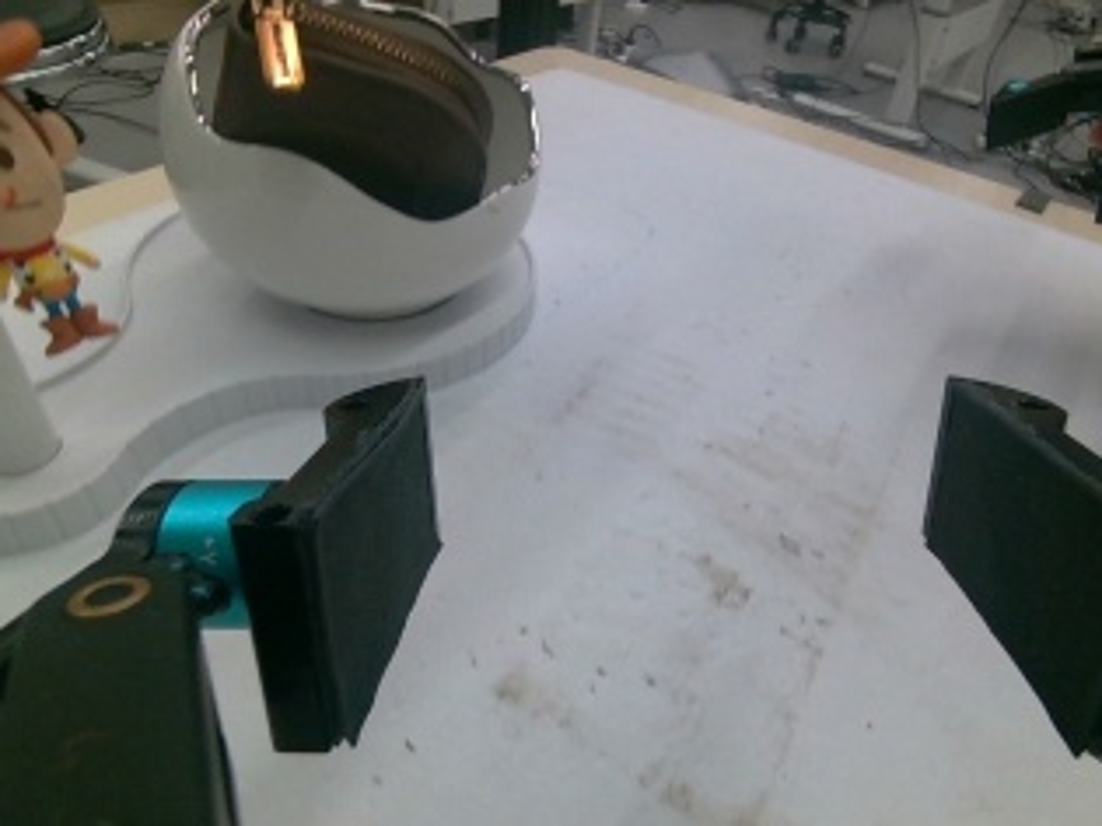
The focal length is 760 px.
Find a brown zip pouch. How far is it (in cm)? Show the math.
Pixel: (386, 117)
Opposite edges: (221, 83), (490, 128)
Apparent size = sqrt((490 - 221)**2 + (128 - 83)**2) = 273 px
True size ~ 8.1 cm
Depth = focal length * true size / apparent size = 760 * 8.1 / 273 = 22.5 cm
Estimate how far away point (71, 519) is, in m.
0.223
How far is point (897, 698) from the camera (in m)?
0.220
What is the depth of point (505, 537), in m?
0.246
